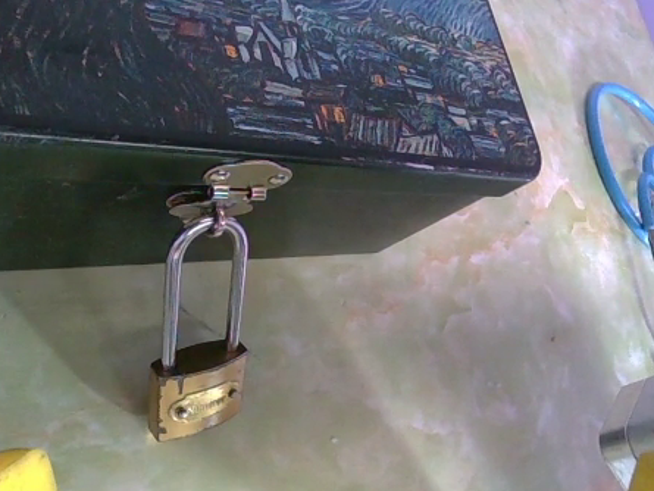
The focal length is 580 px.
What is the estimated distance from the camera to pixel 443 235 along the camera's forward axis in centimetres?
29.8

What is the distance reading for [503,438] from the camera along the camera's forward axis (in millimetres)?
274

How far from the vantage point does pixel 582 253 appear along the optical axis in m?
0.377

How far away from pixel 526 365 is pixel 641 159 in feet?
0.919

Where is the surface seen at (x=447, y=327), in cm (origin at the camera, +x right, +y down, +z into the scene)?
(5.8, 3.9, 27.7)

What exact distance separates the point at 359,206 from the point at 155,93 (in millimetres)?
83

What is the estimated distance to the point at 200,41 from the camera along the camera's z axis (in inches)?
5.31

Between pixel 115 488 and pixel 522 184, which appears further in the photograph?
pixel 522 184

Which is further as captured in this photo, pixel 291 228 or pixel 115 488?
pixel 291 228

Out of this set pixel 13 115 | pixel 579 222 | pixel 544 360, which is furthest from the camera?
pixel 579 222

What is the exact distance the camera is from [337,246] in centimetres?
23.6

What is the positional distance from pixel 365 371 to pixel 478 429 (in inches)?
2.75

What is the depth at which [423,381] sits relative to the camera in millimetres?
256

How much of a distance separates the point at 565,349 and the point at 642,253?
6.01 inches

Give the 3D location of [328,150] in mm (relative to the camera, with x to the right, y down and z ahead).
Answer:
(0, -24, 147)

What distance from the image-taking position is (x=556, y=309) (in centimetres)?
33.7

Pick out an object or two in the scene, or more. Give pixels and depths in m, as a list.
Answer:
- pale green table (451,397): 0.263 m
- dark starry-night box (157,59): 0.126 m
- thin silver shackle (172,302): 0.158 m

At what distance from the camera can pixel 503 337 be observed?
300 mm
